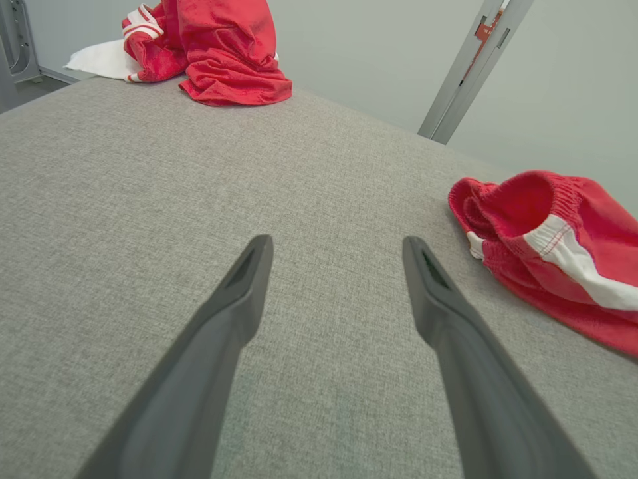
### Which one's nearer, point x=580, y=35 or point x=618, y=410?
point x=618, y=410

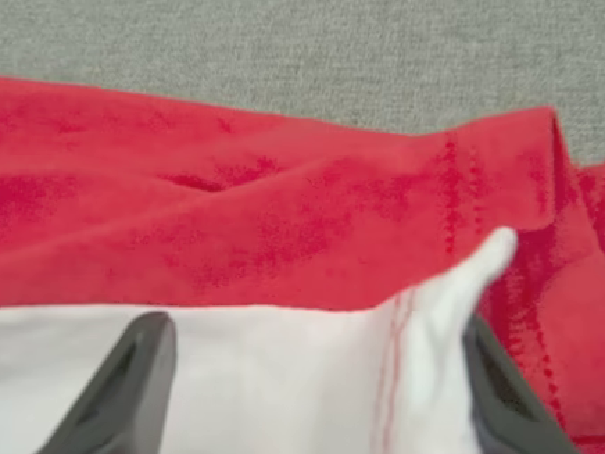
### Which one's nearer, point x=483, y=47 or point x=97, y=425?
point x=97, y=425

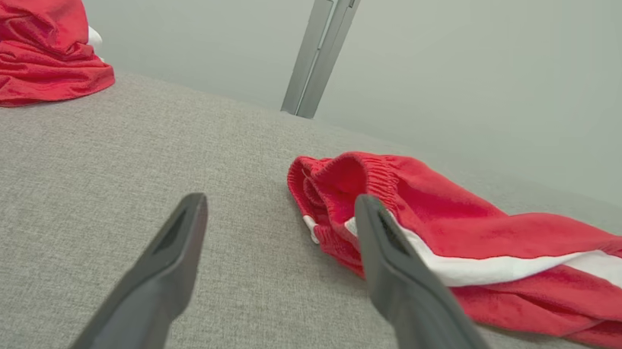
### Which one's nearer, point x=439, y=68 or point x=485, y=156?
point x=439, y=68

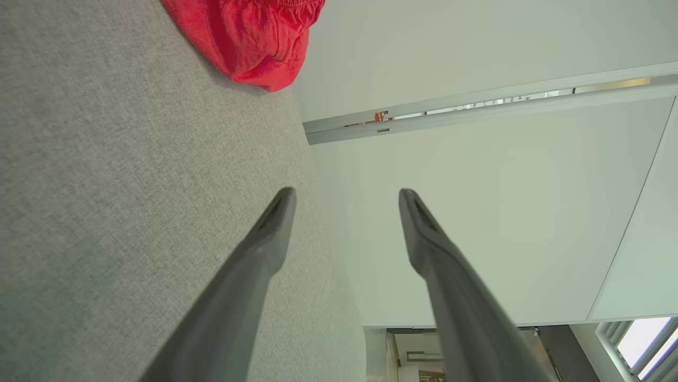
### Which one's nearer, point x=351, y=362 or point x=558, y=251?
point x=351, y=362

